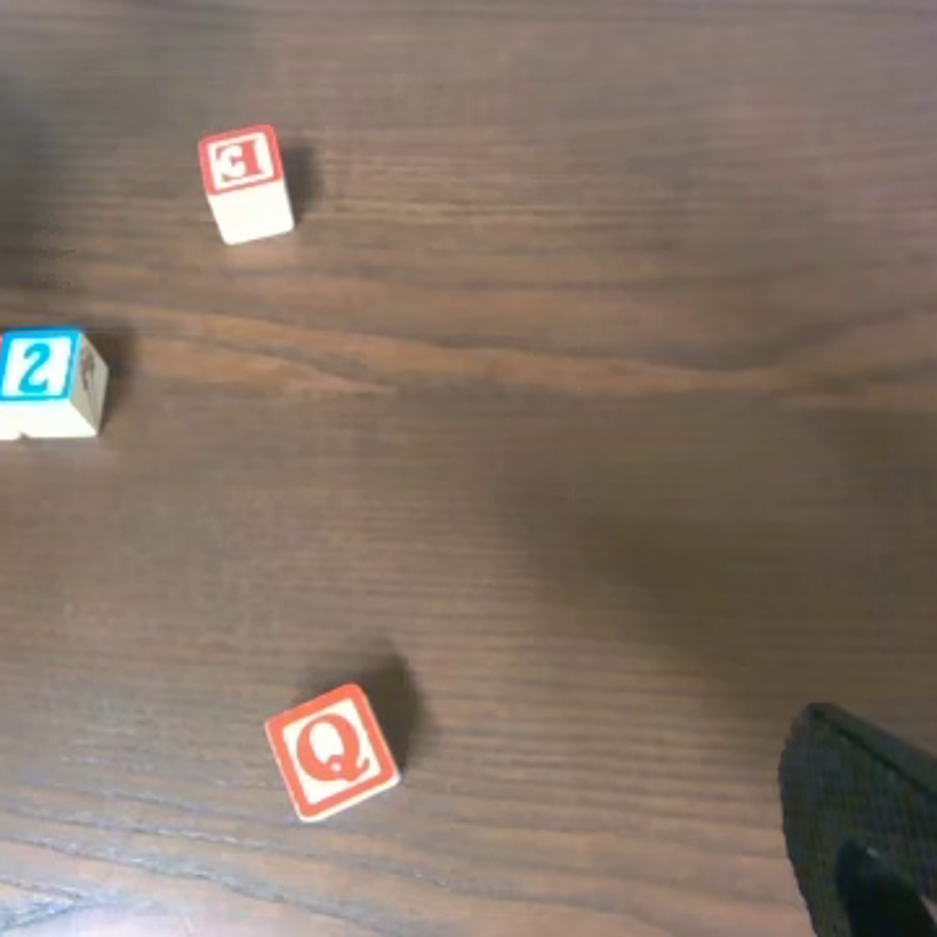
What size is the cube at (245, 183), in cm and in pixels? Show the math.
True size ≈ 4.1 cm
Edge pixels: (234, 130), (257, 237)
Apparent size = √((257 - 234)² + (237 - 130)²) = 109 px
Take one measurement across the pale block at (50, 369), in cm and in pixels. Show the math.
True size ≈ 3.9 cm
Edge pixels: (50, 329), (50, 435)
Apparent size = 435 - 329 = 106 px
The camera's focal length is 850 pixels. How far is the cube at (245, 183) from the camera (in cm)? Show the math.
Distance from the camera = focal length × true size / apparent size = 850 × 4.1 / 109 = 32.0 cm
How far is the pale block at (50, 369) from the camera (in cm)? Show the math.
Distance from the camera = focal length × true size / apparent size = 850 × 3.9 / 106 = 31.3 cm
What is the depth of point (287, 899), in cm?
25.5
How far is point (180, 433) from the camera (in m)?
0.318
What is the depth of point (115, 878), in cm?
26.1
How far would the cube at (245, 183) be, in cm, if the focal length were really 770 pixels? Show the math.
Distance from the camera = focal length × true size / apparent size = 770 × 4.1 / 109 = 29.0 cm
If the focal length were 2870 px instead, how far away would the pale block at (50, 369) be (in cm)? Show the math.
Distance from the camera = focal length × true size / apparent size = 2870 × 3.9 / 106 = 105.6 cm
